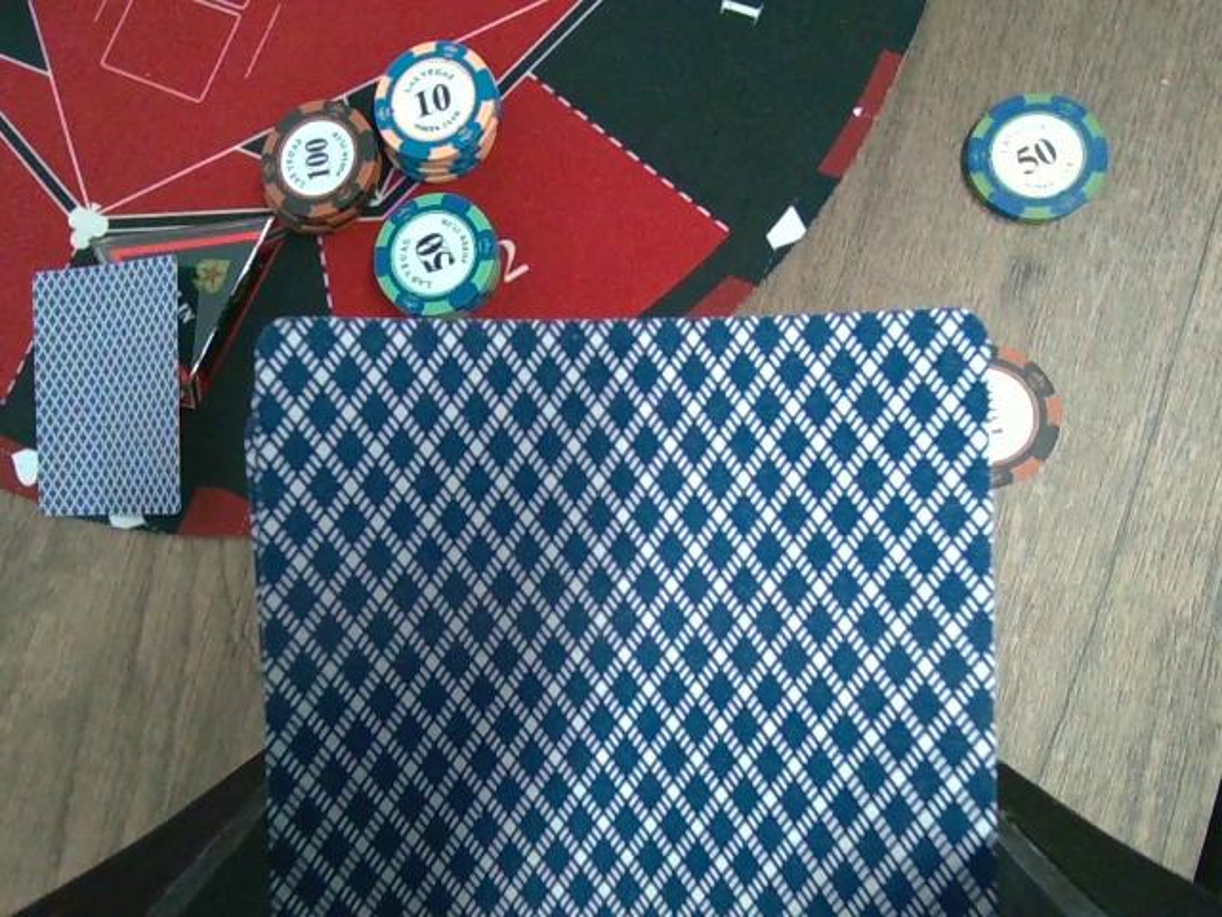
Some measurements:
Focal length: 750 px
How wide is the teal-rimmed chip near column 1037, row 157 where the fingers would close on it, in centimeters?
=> 4.1 centimeters.
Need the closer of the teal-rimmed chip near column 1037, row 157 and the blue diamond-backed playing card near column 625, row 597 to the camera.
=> The blue diamond-backed playing card.
